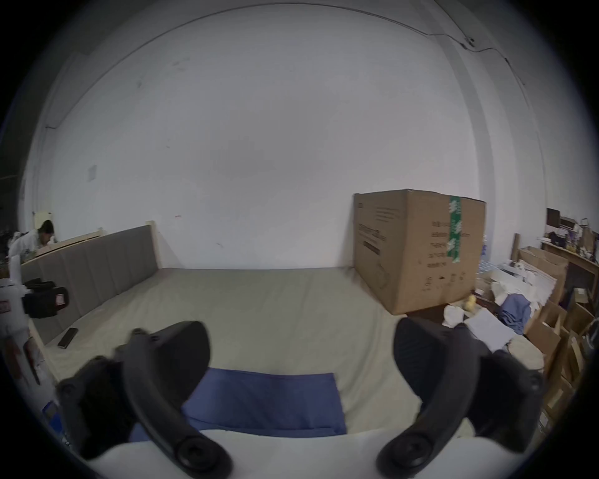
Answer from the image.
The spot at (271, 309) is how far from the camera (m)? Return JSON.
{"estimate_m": 0.705}

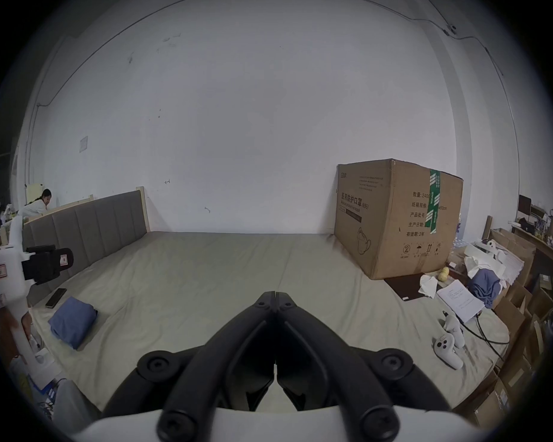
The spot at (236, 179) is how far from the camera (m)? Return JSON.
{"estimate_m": 1.121}

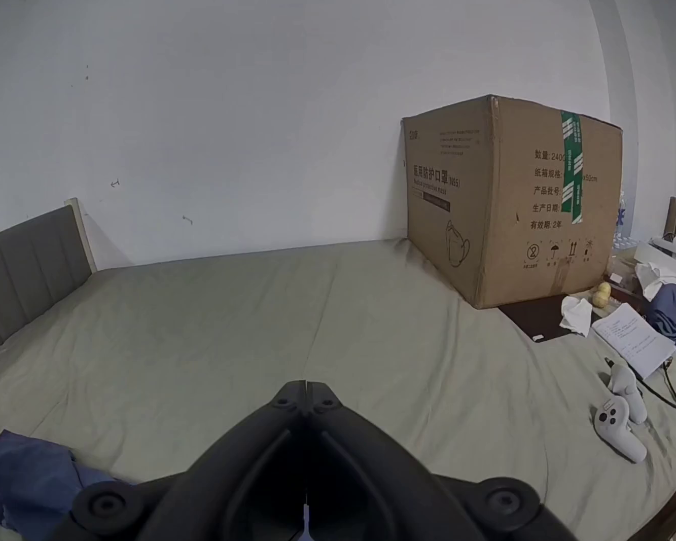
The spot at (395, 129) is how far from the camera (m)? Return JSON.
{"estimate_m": 1.056}

